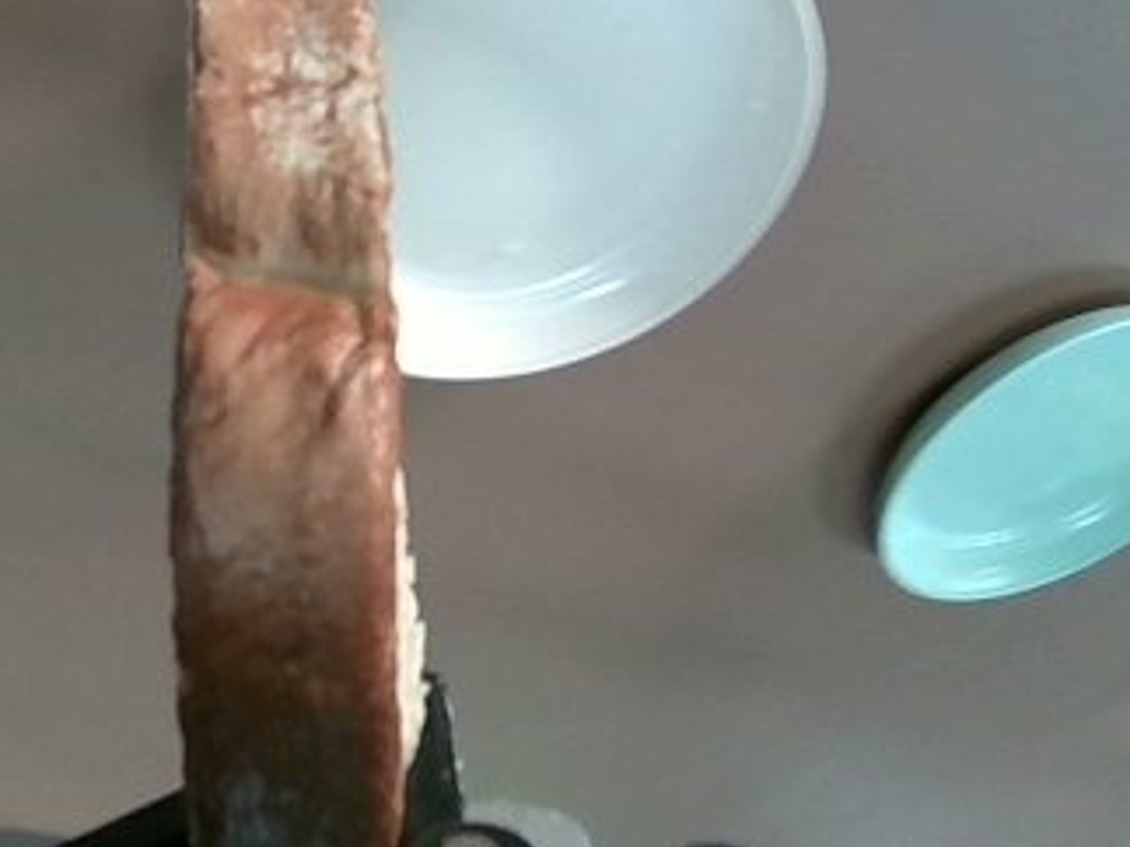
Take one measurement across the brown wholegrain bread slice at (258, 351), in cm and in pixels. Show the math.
True size ≈ 1.6 cm
Edges: (178, 355), (395, 346)
Apparent size = √((395 − 178)² + (355 − 346)²) = 217 px
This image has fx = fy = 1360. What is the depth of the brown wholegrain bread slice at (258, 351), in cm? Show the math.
Distance = focal length × true size / apparent size = 1360 × 1.6 / 217 = 10.0 cm
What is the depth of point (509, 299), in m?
0.500
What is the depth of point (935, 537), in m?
0.686
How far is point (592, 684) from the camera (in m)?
0.708
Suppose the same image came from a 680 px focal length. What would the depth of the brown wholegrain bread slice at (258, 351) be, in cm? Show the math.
Distance = focal length × true size / apparent size = 680 × 1.6 / 217 = 5.0 cm
